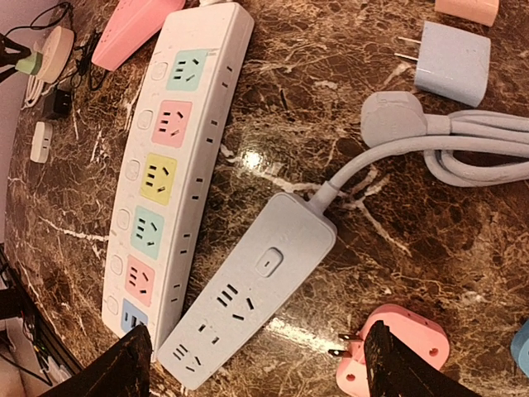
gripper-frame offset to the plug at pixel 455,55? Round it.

Right: 11 cm; up: 11 cm; forward: 8 cm.

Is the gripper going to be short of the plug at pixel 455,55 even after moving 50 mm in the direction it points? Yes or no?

Yes.

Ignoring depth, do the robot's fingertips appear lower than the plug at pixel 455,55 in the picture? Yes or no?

Yes.

